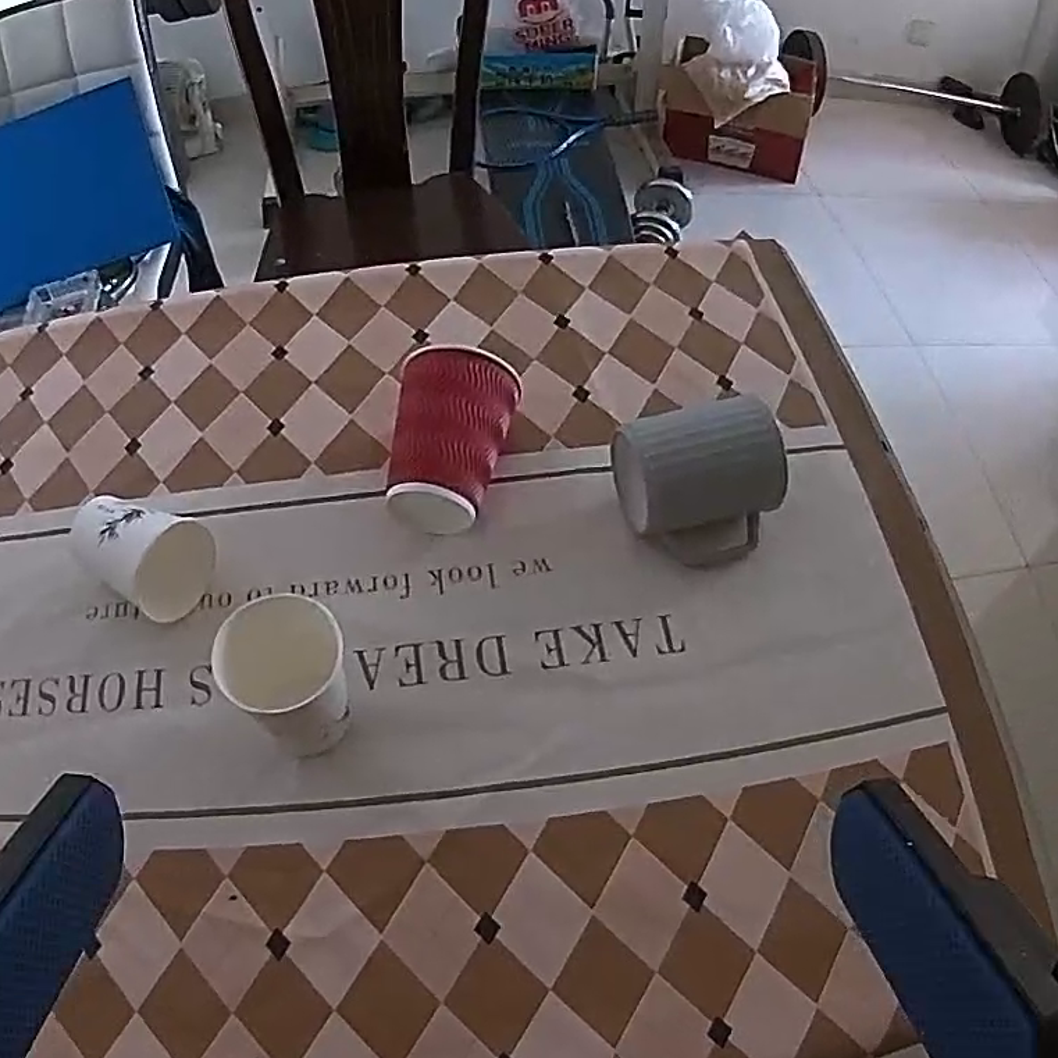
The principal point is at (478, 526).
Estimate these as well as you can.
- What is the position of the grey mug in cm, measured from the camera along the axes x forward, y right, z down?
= (55.6, 14.5, -4.2)
